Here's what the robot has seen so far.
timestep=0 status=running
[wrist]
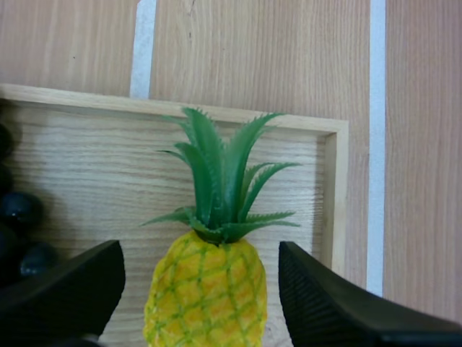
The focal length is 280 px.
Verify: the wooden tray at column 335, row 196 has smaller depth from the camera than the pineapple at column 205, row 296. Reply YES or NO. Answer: NO
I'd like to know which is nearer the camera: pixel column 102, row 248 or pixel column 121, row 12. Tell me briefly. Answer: Going with pixel column 102, row 248.
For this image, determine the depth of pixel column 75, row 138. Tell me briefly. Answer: About 16.5 cm.
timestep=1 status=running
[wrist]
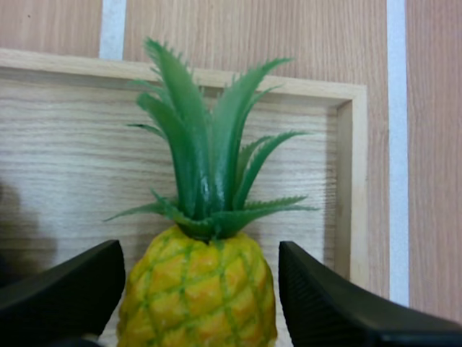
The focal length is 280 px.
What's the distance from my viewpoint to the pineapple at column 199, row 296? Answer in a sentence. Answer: The pineapple at column 199, row 296 sits about 8.4 cm away.
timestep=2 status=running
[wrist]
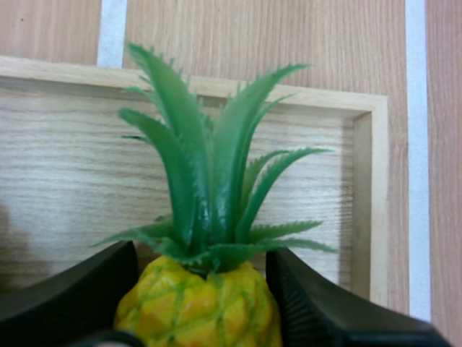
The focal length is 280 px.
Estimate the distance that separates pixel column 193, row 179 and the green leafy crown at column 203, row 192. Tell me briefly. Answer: Around 0.5 cm, point to point.
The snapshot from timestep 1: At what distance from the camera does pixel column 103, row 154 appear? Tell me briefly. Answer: 13.6 cm from the camera.
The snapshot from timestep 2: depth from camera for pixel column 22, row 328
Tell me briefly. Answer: Close to 6.1 cm.
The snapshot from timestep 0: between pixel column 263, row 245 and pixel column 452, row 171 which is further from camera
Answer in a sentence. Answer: That's pixel column 452, row 171.
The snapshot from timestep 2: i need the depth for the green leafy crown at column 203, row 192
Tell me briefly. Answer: Close to 9.1 cm.
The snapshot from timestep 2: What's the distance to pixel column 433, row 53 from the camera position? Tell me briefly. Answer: Maybe 15.7 cm.
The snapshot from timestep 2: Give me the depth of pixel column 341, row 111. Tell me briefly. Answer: Maybe 12.8 cm.
